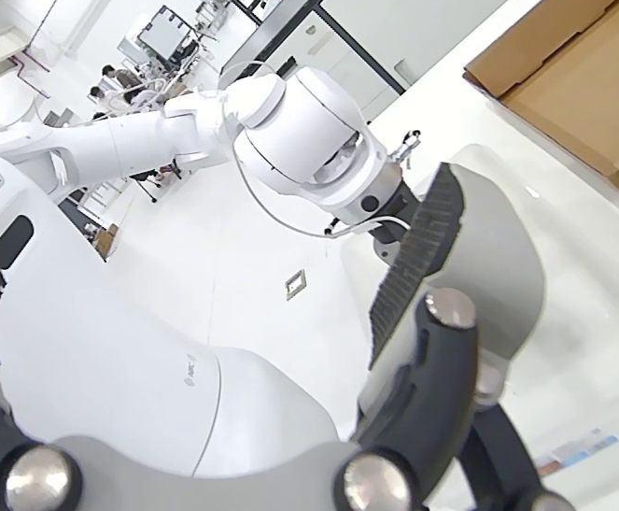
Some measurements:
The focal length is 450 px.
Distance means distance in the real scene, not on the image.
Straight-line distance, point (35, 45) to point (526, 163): six hundred thirty centimetres.
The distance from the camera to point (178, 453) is forty-three centimetres.
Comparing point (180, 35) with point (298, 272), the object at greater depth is point (180, 35).
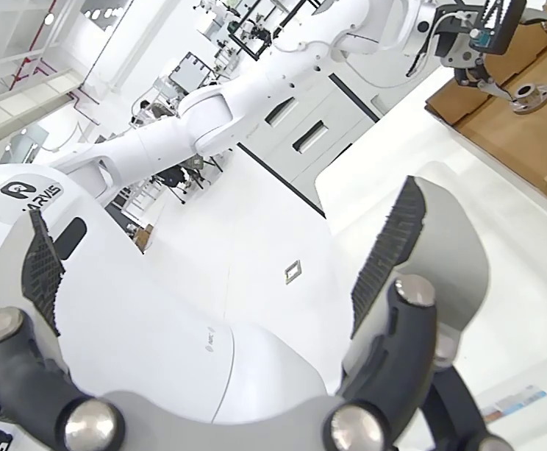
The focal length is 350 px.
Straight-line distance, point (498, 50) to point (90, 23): six hundred forty-three centimetres.
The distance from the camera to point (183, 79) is five hundred twenty-two centimetres.
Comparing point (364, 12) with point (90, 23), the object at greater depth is point (90, 23).
